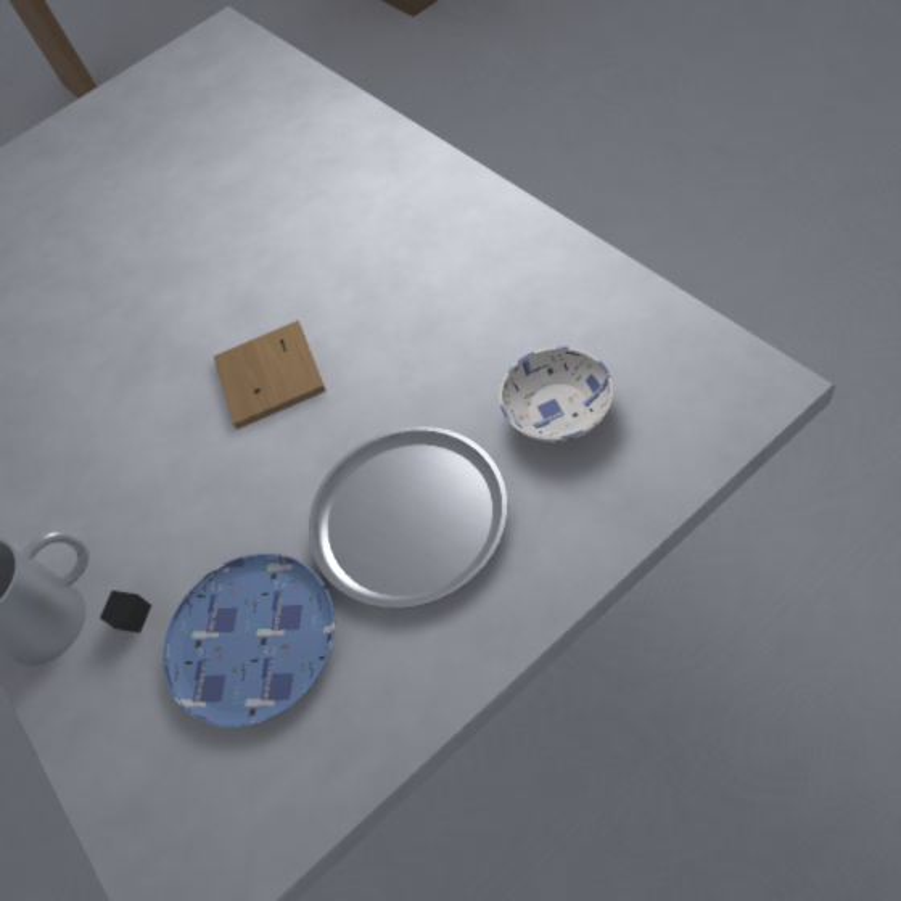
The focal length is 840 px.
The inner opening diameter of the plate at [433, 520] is 7in.
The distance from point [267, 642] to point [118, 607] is 5in.
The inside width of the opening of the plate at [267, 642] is 6in.
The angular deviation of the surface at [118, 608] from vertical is 90°.
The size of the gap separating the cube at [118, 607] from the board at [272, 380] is 7in.
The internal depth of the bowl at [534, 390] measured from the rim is 1in.
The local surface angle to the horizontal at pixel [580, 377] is 40°.
